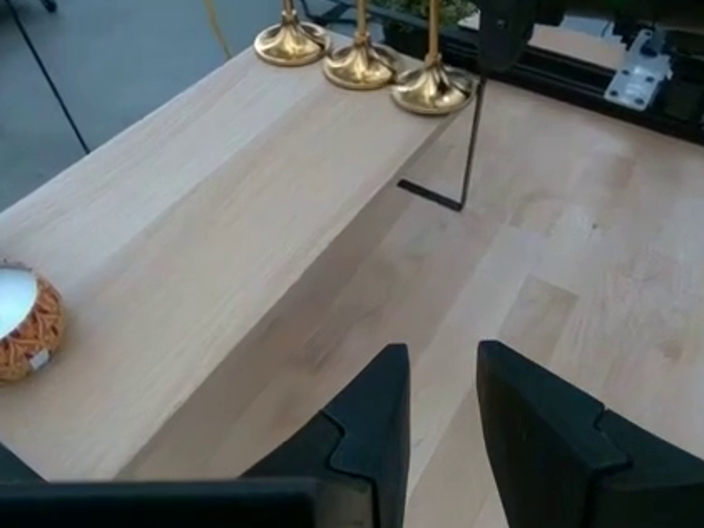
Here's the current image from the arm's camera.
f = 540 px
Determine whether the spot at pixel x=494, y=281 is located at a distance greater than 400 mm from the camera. yes
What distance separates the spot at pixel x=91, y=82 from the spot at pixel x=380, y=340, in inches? 87.5
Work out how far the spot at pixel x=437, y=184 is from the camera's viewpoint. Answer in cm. 57.7
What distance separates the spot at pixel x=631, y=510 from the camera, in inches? 1.9
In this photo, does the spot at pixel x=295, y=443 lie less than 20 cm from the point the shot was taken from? yes
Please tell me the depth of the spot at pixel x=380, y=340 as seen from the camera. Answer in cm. 46.0
